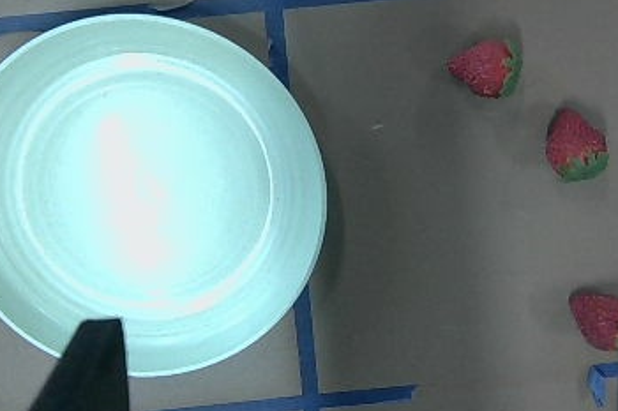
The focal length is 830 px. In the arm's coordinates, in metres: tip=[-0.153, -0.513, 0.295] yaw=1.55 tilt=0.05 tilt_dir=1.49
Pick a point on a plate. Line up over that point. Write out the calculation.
Plate: at (135, 194)
Going straight down, the gripper lands at: (317, 96)
Error right in the image ~ -0.101 m
Error up in the image ~ -0.051 m
Image right, in the arm's axes = (cos(yaw), sin(yaw)) = (cos(1.55), sin(1.55)) = (0.021, 1.000)
Image up, in the arm's axes = (-sin(yaw), cos(yaw)) = (-1.000, 0.021)
Move = error right * image right + error up * image up = -0.101 * (0.021, 1.000) + (-0.051) * (-1.000, 0.021) = (0.049, -0.102) m
Target = tip + move = (-0.153, -0.513) + (0.049, -0.102) = (-0.104, -0.615) m
Length of the move = sqrt(0.049**2 + (-0.102)**2) = 0.113 m
Already lined up (within 0.02 m)? 0.113 >= 0.02, so no
